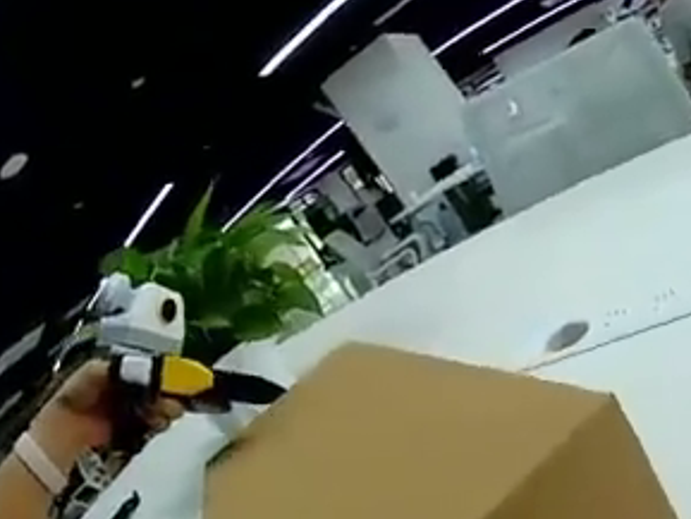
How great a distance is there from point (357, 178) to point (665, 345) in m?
5.207

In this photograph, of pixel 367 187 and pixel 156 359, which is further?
pixel 367 187

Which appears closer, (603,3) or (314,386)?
(314,386)

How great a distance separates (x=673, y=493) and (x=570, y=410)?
104 millimetres

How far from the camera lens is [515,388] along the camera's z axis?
0.548ft

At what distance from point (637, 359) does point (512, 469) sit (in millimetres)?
210

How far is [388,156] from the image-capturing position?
16.935 ft

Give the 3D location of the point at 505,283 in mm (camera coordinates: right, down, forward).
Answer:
(194, 25, 595)

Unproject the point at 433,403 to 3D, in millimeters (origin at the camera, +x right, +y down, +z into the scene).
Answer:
(37, 59, 201)

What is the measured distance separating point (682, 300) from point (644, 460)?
0.770 feet

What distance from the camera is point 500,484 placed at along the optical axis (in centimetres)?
12.2

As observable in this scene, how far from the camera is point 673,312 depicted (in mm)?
301

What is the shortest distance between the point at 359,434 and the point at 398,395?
26 mm

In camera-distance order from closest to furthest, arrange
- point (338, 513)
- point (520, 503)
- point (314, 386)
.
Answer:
1. point (520, 503)
2. point (338, 513)
3. point (314, 386)

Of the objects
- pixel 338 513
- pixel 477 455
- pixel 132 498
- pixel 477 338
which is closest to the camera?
pixel 477 455

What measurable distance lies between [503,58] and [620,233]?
17.691 ft

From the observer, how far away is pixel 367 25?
476.7 centimetres

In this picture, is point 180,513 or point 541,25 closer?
point 180,513

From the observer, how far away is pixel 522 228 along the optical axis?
2.657 ft

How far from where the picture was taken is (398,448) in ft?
0.605

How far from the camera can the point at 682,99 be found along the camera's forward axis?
76.9 centimetres

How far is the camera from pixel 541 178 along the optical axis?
982 mm

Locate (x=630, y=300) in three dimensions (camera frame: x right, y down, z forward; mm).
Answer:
(225, 23, 358)
